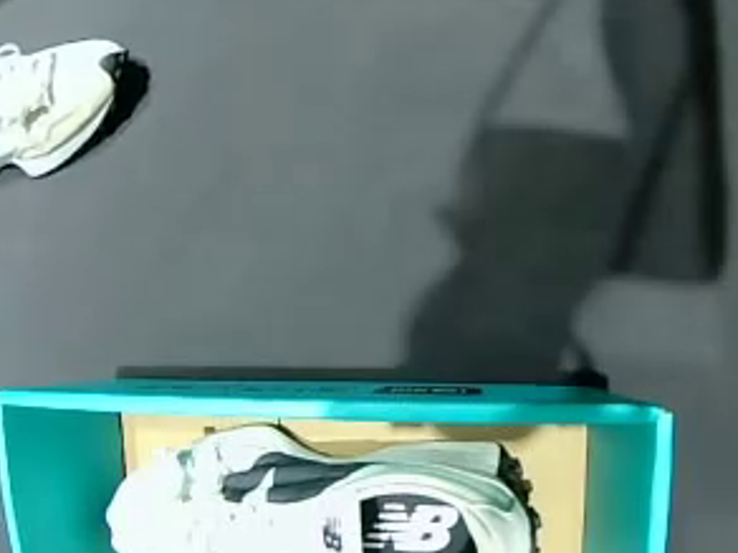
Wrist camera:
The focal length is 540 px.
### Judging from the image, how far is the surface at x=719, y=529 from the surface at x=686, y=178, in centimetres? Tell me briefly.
Somewhere around 26.6 centimeters.

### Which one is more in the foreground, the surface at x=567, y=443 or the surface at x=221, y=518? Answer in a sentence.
The surface at x=221, y=518 is in front.

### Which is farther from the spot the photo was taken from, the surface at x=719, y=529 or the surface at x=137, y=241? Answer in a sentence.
The surface at x=137, y=241 is the more distant one.

